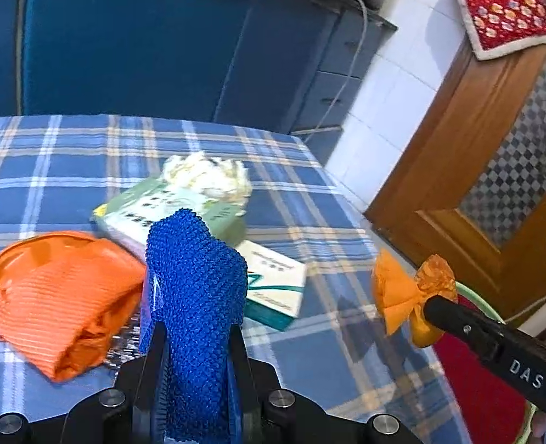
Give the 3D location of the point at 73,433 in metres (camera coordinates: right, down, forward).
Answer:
(-0.041, 0.046, 0.053)

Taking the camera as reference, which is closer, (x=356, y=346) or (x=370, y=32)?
(x=356, y=346)

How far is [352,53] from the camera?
1077mm

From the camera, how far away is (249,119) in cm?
92.8

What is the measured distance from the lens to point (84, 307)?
14.7 cm

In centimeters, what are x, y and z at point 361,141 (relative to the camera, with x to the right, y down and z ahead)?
(39.2, -34.5, 141.5)

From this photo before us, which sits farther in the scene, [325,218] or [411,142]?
[411,142]

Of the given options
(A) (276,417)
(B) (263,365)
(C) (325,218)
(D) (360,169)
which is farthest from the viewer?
(D) (360,169)

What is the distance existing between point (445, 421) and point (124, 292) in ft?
0.845

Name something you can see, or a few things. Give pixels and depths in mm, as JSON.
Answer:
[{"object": "orange lid", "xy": [59, 292], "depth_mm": 148}, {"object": "blue knitted cloth", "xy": [194, 309], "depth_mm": 106}, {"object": "orange wrapper", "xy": [408, 290], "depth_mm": 207}]

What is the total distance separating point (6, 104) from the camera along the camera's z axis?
0.393 m

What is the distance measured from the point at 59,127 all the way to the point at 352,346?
34.5 cm

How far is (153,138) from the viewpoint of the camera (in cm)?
33.4

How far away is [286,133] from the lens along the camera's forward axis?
1129 millimetres

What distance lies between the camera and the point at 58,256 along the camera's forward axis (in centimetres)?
16.7

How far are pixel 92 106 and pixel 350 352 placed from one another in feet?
1.890

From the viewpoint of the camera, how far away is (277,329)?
0.221 m

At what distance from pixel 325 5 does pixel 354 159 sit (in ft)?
2.505
